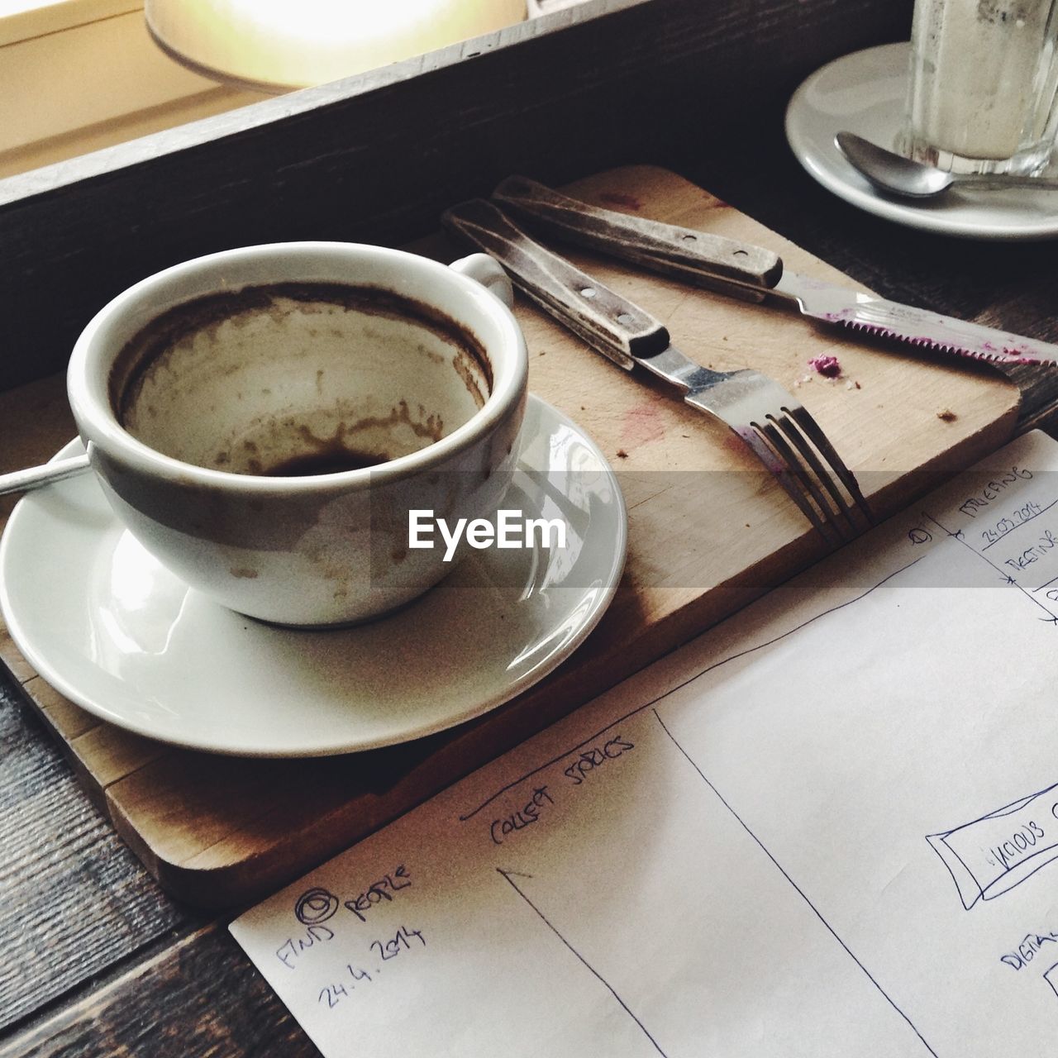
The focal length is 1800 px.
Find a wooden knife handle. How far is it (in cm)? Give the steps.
Location: (640, 238)
Opposite edges: (492, 193), (778, 278)
Apparent size = sqrt((778 - 492)^2 + (278 - 193)^2) = 298 px
Real size ≈ 9.5 cm
Distance = focal length * real size / apparent size = 1800 * 9.5 / 298 = 57.4 cm
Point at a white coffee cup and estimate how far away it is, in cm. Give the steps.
Location: (293, 397)
Opposite edges: (87, 445), (525, 392)
Apparent size = sqrt((525 - 87)^2 + (445 - 392)^2) = 441 px
Real size ≈ 10.8 cm
Distance = focal length * real size / apparent size = 1800 * 10.8 / 441 = 44.1 cm
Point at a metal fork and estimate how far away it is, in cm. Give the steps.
Location: (698, 383)
Opposite edges: (457, 205), (873, 517)
Apparent size = sqrt((873 - 457)^2 + (517 - 205)^2) = 520 px
Real size ≈ 14.8 cm
Distance = focal length * real size / apparent size = 1800 * 14.8 / 520 = 51.2 cm
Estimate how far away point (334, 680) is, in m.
0.423
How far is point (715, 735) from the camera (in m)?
0.438
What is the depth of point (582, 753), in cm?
43.5
